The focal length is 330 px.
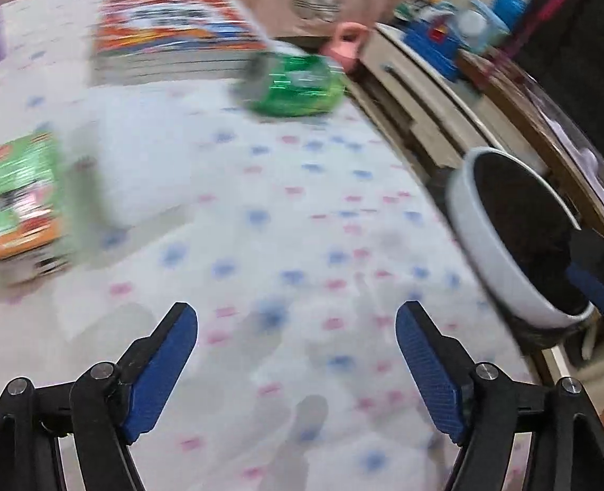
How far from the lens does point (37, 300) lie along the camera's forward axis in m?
0.128

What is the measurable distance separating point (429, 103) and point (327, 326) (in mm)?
1105

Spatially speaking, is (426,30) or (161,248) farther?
(426,30)

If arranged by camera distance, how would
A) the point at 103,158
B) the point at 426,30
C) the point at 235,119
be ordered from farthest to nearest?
the point at 426,30 > the point at 235,119 > the point at 103,158

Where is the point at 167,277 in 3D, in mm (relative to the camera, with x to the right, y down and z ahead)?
(-71, 18, 162)

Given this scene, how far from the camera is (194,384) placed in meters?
0.138

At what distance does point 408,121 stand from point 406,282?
3.764 feet

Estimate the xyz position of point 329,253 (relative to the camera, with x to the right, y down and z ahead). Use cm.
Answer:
(1.7, 0.5, 20.2)

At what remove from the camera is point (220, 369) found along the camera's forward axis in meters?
0.146

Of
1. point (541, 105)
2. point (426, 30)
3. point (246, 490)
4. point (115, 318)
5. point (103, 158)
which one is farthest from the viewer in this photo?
point (426, 30)

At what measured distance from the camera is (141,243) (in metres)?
0.167

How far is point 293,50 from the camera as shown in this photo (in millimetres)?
343

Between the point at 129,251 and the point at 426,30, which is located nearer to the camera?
the point at 129,251

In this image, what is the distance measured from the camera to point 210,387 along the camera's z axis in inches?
5.52

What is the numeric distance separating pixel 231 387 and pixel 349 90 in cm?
142.4

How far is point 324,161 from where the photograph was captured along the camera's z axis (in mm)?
247

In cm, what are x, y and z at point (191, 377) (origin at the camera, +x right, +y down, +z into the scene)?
(-5.2, 6.3, 14.0)

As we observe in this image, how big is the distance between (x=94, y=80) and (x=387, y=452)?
0.351 metres

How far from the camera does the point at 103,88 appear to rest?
0.218 metres

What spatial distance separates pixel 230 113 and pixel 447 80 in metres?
1.046

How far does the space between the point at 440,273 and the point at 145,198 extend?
0.674 feet

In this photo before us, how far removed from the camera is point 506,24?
826 millimetres

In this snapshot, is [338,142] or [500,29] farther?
[500,29]
